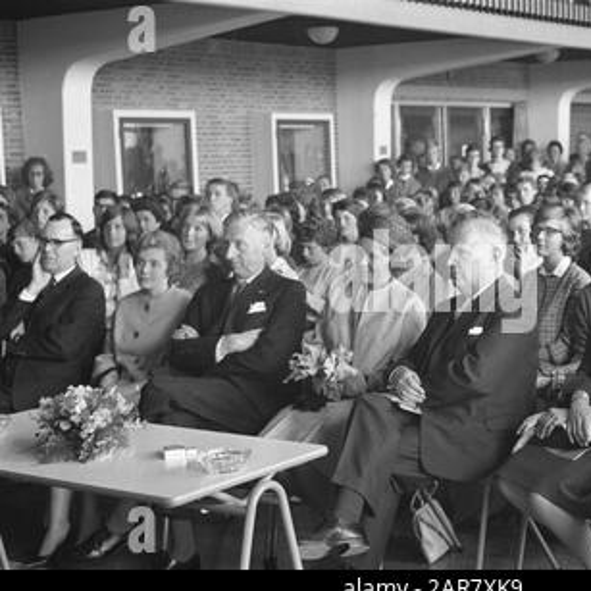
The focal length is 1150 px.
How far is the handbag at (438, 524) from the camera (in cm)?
498.4
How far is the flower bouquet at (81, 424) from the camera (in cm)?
396.5
